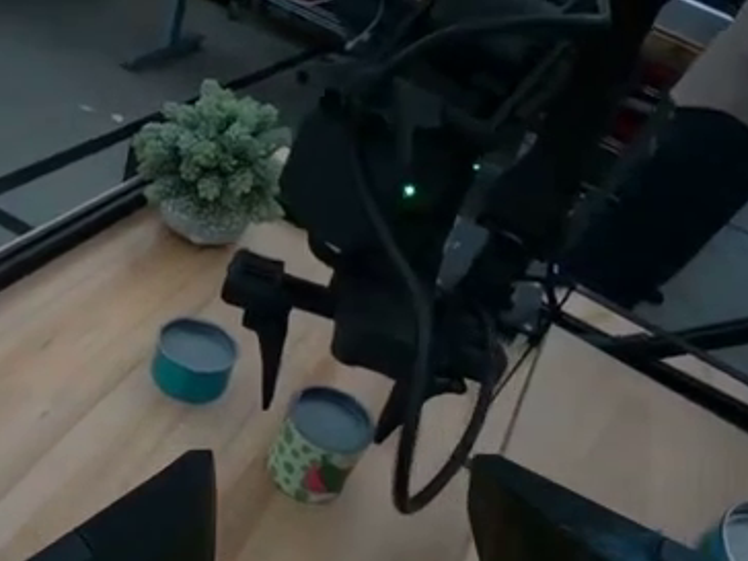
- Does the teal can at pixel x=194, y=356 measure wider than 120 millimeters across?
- no
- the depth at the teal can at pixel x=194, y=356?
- 0.51 meters
